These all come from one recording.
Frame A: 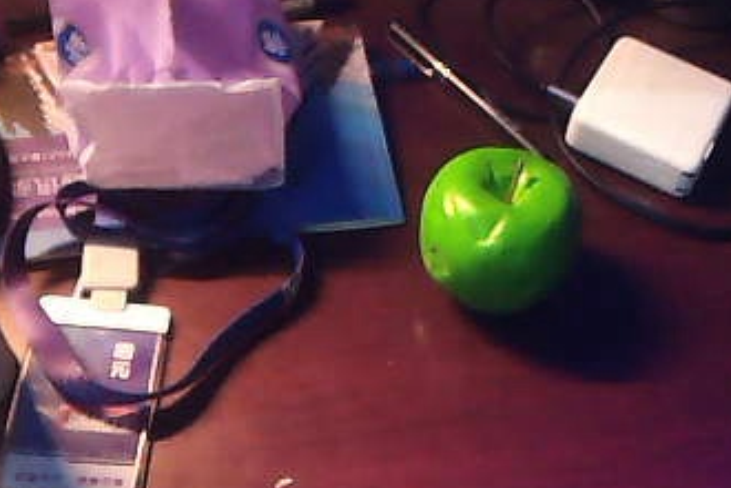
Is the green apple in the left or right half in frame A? right
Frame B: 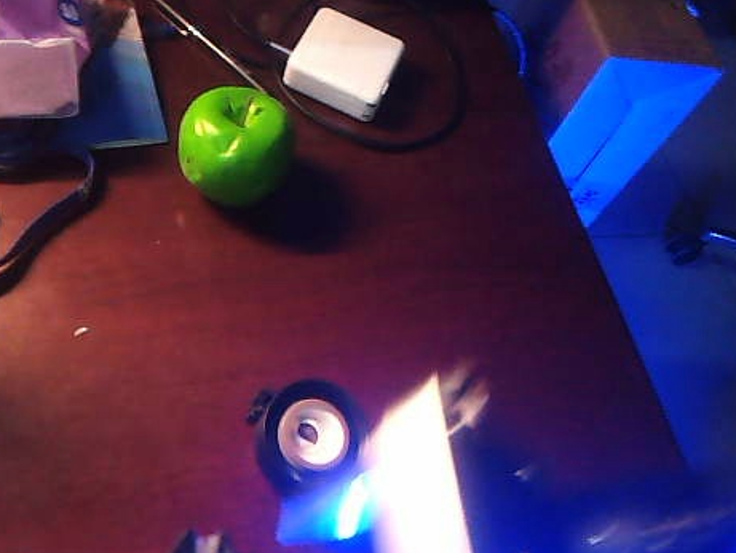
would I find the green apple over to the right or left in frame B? left
